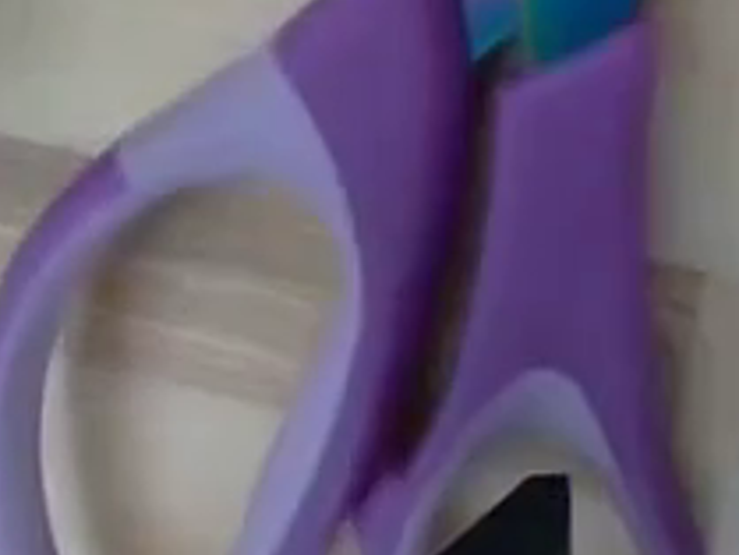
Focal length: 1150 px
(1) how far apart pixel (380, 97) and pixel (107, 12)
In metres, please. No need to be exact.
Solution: approx 0.03 metres
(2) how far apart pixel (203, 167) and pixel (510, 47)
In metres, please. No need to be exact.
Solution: approx 0.03 metres
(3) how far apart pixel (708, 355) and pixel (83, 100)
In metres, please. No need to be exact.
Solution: approx 0.06 metres
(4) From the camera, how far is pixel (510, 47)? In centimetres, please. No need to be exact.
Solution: Depth: 9 centimetres.
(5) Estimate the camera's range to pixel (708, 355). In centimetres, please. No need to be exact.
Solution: Roughly 10 centimetres from the viewpoint.
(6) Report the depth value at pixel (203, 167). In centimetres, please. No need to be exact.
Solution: The camera is 10 centimetres from pixel (203, 167).
